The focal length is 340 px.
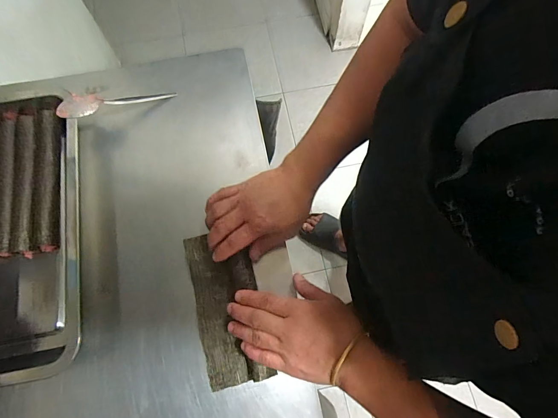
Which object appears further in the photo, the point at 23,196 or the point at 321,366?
the point at 23,196

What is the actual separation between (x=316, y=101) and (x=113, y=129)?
107.9 cm

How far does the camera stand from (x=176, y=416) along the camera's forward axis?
423 millimetres

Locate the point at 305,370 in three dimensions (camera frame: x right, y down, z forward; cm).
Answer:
(3.0, 18.2, 37.8)

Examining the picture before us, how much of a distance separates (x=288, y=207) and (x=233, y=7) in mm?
1794

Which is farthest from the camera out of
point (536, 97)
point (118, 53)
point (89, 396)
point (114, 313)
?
point (118, 53)

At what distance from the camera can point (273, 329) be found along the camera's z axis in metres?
0.394

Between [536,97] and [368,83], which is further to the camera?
[368,83]

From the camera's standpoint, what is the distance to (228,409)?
0.425m

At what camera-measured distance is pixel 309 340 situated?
0.372 metres

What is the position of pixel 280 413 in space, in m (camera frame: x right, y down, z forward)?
(0.002, 0.259, 0.427)

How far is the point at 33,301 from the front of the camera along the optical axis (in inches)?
17.63

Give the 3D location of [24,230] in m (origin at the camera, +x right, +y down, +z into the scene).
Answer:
(-0.346, 0.030, 0.457)

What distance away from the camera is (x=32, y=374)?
0.385 m

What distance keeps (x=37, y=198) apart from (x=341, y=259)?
1006mm

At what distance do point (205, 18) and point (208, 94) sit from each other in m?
1.553

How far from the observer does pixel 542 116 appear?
168mm

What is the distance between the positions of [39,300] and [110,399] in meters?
0.163

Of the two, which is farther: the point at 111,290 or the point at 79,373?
the point at 111,290

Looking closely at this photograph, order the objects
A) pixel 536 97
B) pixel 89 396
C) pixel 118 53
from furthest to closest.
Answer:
pixel 118 53 > pixel 89 396 > pixel 536 97

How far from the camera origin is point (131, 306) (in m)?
0.477

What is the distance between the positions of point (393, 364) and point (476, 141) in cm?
24.5

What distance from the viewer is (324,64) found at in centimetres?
156.9
